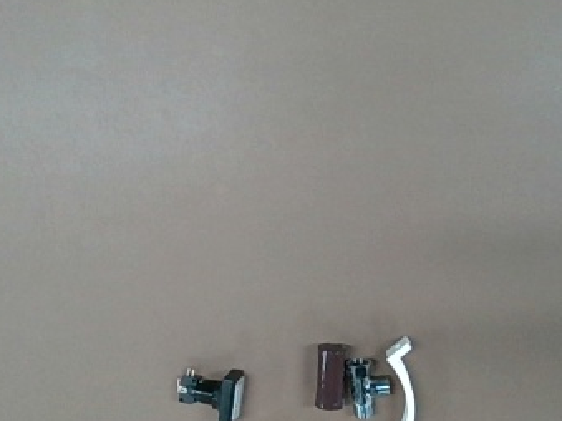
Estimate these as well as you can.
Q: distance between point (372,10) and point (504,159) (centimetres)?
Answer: About 18.4 centimetres, straight-line.
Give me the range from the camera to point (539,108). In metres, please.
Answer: Maybe 0.604 metres.
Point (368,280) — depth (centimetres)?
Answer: The depth is 62.5 centimetres.
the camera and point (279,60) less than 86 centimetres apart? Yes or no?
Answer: Yes.
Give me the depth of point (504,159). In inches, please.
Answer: Approximately 24.0 inches.
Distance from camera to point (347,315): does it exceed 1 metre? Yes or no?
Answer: No.
